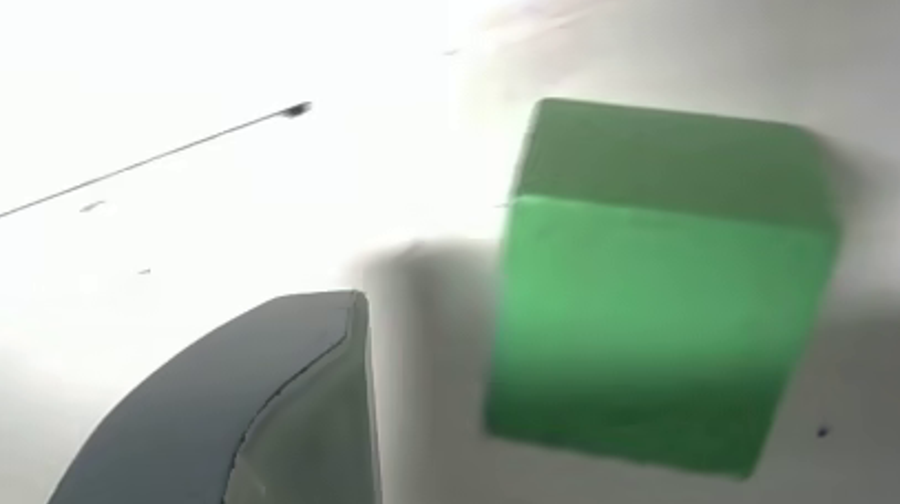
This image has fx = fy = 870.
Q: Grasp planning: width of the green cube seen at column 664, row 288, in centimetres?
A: The real-world width of the green cube seen at column 664, row 288 is close to 3.9 centimetres.
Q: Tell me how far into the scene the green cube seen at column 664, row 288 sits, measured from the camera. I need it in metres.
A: The green cube seen at column 664, row 288 has a depth from the camera of 0.108 metres.
